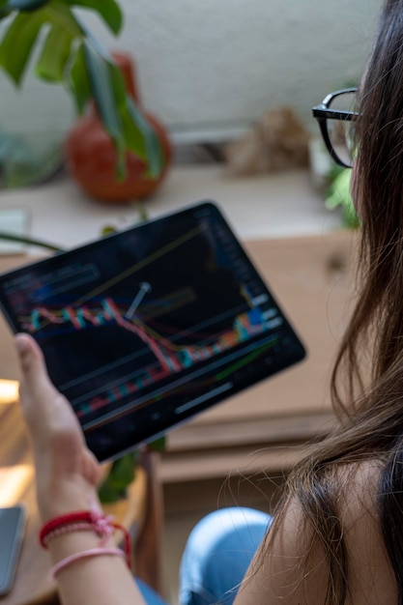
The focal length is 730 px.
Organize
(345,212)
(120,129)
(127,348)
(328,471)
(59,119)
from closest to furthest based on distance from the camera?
(328,471), (127,348), (120,129), (345,212), (59,119)

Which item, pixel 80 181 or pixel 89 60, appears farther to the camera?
pixel 80 181

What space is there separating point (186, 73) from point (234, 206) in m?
0.30

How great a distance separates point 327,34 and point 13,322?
43.1 inches

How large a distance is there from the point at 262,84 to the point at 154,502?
1.00m

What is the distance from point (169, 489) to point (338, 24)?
0.95 metres

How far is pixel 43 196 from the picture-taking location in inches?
59.0

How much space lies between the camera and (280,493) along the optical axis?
49 centimetres

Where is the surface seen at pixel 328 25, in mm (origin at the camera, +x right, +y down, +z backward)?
(251, -550, -1453)

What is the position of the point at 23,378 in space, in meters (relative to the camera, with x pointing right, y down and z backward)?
(-0.15, 0.06, -0.63)

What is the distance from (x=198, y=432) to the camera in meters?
1.11

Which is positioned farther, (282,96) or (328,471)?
(282,96)

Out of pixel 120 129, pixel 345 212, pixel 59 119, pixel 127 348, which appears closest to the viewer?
pixel 127 348

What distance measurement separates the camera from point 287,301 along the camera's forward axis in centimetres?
121

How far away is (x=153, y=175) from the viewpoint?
35.0 inches

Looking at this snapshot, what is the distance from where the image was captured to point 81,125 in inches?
54.1

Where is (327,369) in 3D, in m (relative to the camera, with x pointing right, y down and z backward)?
(0.19, 0.10, -1.13)

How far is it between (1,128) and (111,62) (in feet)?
2.71

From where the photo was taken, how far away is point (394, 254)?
476 millimetres

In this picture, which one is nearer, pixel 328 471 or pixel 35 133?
pixel 328 471

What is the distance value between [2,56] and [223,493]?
0.60m

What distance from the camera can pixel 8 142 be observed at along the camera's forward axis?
1.51 m

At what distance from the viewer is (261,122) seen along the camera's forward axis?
1.48 m
